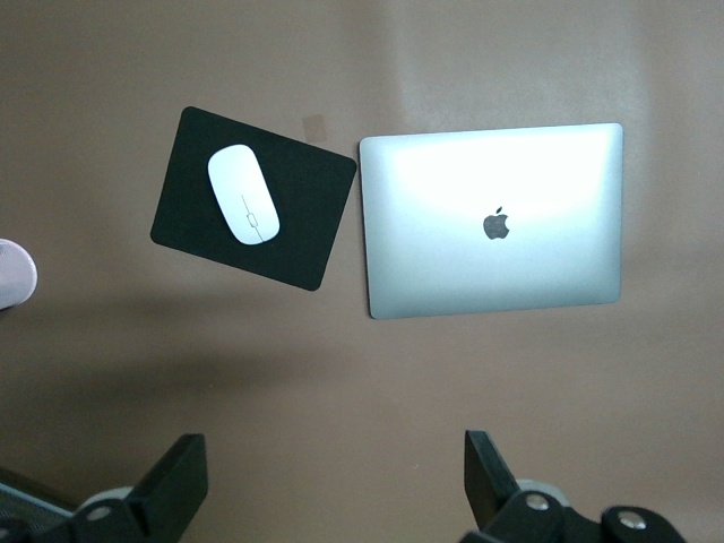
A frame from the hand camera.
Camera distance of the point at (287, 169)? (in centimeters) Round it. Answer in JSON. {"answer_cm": 50}
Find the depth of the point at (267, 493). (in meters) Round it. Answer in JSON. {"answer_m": 0.57}
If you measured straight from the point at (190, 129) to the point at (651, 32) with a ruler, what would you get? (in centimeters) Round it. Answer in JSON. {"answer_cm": 53}
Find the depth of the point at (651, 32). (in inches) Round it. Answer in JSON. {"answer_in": 19}
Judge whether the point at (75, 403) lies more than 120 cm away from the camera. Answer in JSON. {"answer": false}
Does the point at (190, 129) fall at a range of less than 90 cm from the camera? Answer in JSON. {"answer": true}
